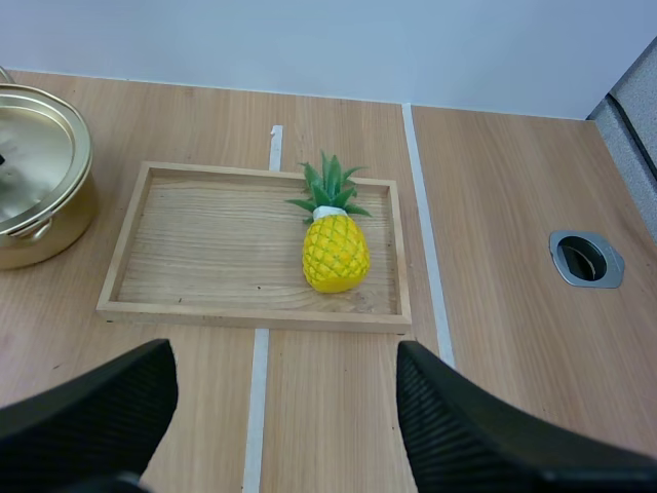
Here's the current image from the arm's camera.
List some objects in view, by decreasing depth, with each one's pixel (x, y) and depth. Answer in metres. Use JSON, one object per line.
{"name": "wooden tray", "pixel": [196, 244], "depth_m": 0.373}
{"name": "yellow toy pineapple", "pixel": [336, 254], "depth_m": 0.320}
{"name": "gold metal pot", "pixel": [48, 195], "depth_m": 0.309}

